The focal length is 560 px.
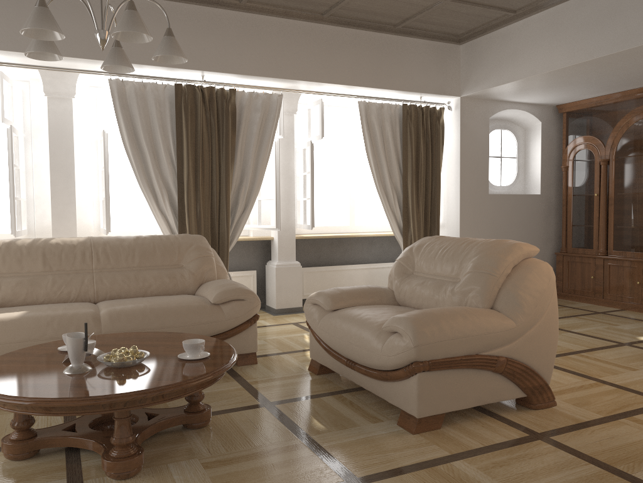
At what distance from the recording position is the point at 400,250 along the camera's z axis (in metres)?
6.91

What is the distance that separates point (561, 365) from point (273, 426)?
217 cm

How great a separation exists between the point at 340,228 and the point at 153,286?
9.81 feet

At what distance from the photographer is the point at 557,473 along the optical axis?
227 cm

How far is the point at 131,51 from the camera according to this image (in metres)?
4.60

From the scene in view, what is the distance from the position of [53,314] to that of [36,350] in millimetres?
662

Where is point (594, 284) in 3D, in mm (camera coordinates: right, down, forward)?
(3059, 482, 6243)

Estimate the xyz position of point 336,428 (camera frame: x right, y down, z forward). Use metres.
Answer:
(0.07, 0.93, 2.76)

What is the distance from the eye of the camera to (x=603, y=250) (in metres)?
6.14

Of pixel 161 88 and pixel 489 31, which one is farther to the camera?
pixel 489 31

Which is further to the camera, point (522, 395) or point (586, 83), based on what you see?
point (586, 83)

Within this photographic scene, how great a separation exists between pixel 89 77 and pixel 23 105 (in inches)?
27.5

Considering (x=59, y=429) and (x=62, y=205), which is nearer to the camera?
(x=59, y=429)

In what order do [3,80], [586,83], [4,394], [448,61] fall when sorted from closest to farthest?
[4,394]
[3,80]
[586,83]
[448,61]

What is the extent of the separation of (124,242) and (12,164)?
1.27 m

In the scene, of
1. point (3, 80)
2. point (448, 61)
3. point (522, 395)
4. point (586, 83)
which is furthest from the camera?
point (448, 61)

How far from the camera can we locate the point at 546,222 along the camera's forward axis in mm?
6726

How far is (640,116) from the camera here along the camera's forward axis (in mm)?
5730

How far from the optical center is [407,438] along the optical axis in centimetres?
264

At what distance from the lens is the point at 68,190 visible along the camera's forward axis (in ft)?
16.2

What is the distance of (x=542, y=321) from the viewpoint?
9.88 feet

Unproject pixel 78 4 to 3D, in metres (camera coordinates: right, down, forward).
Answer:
(-1.92, -1.88, 4.41)

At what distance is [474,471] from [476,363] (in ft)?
2.00
